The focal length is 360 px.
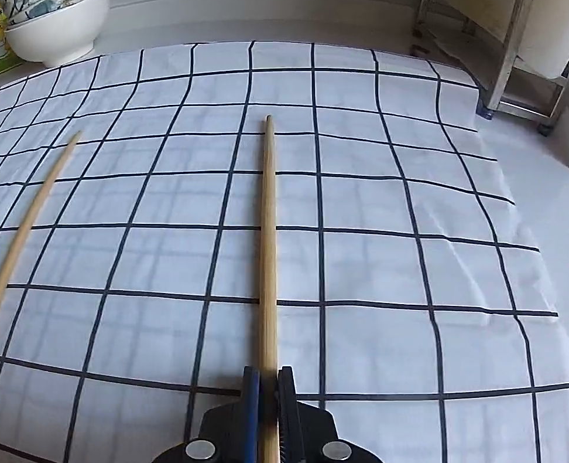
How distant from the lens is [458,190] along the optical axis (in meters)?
0.190

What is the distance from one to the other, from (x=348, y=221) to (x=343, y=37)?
0.292 meters

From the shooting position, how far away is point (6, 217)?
173 millimetres

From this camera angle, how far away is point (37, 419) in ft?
0.335

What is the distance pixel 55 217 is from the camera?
0.562ft

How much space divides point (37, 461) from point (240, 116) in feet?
0.730

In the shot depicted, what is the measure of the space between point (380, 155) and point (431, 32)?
10.57 inches

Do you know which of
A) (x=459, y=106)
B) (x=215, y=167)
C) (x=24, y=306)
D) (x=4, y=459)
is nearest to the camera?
(x=4, y=459)

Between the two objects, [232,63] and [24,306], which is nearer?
[24,306]

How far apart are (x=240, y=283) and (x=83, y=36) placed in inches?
14.45

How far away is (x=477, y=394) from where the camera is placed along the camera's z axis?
115 millimetres

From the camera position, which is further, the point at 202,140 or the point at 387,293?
the point at 202,140

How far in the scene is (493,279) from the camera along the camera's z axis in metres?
0.151

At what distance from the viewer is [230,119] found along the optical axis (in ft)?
0.752

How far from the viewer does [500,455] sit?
9.9 centimetres

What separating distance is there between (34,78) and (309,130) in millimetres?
284

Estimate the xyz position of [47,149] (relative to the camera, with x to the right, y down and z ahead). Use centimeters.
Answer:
(-16.7, -6.7, 21.5)

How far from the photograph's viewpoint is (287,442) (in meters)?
0.071

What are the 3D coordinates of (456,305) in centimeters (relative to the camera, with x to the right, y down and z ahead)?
(7.5, 2.9, 14.1)

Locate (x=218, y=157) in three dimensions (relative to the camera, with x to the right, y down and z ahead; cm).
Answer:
(-3.7, -4.3, 20.1)

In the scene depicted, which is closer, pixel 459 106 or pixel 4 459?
pixel 4 459

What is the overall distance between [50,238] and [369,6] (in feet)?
1.421

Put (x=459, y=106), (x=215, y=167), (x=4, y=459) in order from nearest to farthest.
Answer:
1. (x=4, y=459)
2. (x=215, y=167)
3. (x=459, y=106)
